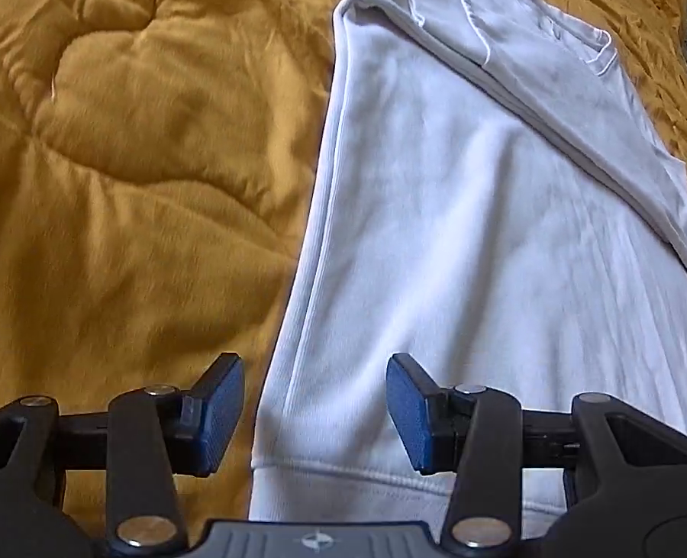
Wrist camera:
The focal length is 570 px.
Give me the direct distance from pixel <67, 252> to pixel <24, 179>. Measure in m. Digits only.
0.024
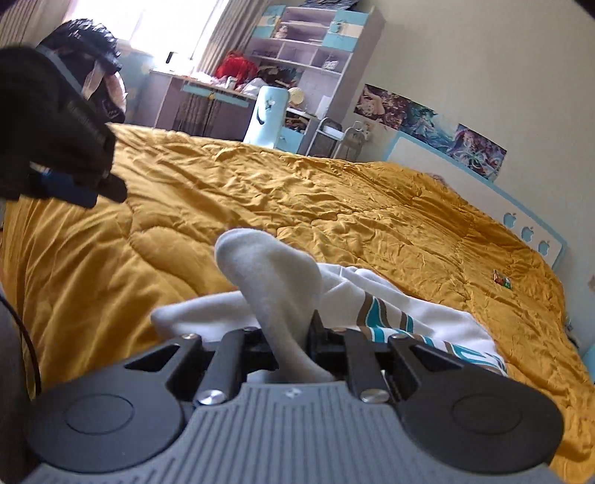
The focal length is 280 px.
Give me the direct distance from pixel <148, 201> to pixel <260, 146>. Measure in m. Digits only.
0.686
